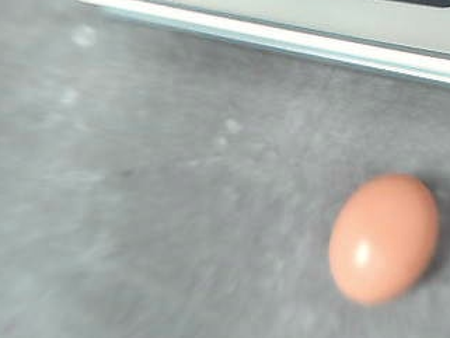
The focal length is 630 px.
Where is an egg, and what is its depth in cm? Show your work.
Pixel: (384, 233)
Edge pixels: (384, 176), (384, 302)
Apparent size = 302 - 176 = 126 px
Real size ≈ 5.5 cm
Depth = focal length × real size / apparent size = 630 × 5.5 / 126 = 27.5 cm
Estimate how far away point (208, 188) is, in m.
0.346
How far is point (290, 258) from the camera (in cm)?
31.4
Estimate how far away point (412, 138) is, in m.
0.314
